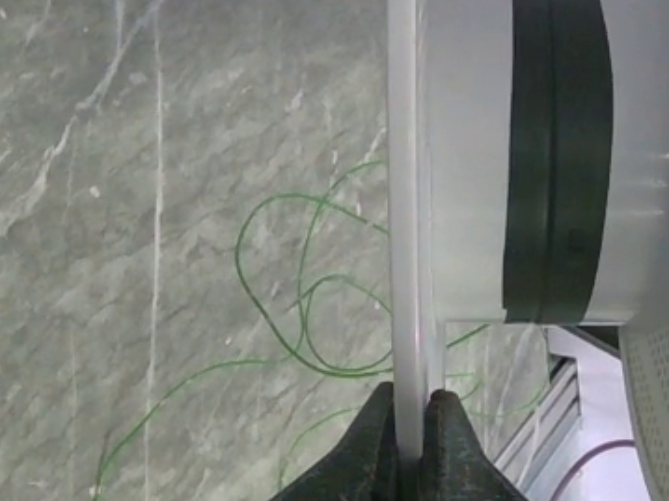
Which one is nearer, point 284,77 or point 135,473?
point 135,473

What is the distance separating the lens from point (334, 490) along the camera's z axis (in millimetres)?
94

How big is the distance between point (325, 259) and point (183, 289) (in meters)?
0.110

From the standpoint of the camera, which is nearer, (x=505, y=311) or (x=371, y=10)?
(x=505, y=311)

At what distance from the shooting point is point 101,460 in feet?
1.220

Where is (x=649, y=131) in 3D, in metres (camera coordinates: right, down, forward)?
(0.063, -0.024, 0.155)

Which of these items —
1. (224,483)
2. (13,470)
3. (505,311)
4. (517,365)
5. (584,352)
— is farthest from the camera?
(584,352)

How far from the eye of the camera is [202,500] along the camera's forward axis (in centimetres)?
42.0

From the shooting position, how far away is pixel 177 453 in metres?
0.407

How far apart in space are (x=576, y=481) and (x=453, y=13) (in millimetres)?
821

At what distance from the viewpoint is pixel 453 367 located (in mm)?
626

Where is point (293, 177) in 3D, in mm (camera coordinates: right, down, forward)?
(-21, -40, 462)

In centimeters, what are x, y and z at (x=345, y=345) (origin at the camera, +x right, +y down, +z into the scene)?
(0.9, 6.0, 51.1)

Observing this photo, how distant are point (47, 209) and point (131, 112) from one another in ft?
0.192

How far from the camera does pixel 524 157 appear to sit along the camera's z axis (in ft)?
0.518

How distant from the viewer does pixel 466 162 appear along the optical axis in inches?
6.28

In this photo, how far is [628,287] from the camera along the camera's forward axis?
166 mm

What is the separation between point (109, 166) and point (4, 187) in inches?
1.87

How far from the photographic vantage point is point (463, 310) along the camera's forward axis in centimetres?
17.1

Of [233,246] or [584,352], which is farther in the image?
[584,352]

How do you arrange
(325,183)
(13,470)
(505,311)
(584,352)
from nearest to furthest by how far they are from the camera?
(505,311), (13,470), (325,183), (584,352)

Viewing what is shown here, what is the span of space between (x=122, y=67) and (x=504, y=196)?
0.826 ft
